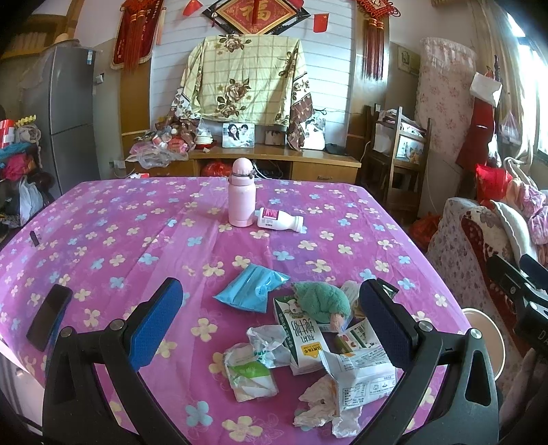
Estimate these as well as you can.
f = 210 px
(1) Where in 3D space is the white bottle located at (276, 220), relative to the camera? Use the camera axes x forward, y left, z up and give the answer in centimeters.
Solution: (50.1, -1.3, 0.8)
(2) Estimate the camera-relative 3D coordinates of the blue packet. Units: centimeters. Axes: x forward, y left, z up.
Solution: (32.5, 3.7, -10.8)
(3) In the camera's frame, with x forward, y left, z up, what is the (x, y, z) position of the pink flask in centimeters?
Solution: (48.2, 6.7, 7.3)
